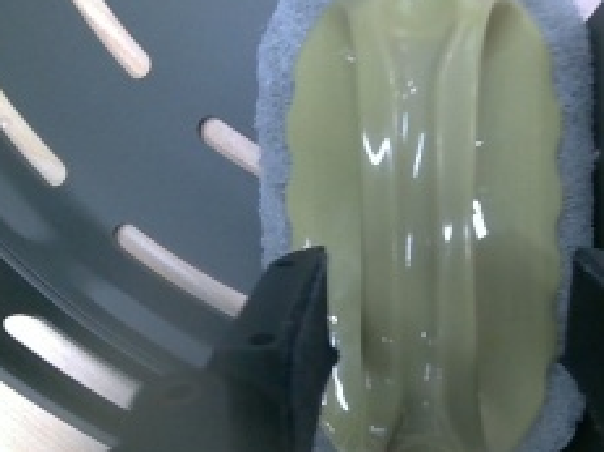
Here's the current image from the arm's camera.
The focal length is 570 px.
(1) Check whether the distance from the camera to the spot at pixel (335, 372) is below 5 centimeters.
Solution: No.
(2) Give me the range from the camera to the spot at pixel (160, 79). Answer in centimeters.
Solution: The estimated depth of the spot at pixel (160, 79) from the camera is 17.1 centimeters.
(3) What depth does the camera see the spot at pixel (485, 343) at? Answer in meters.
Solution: Looking through the camera, the spot at pixel (485, 343) is about 0.116 meters away.
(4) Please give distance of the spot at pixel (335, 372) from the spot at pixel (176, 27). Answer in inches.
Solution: From the spot at pixel (335, 372) to the spot at pixel (176, 27) it is 4.3 inches.
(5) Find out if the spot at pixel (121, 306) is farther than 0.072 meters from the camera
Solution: Yes.
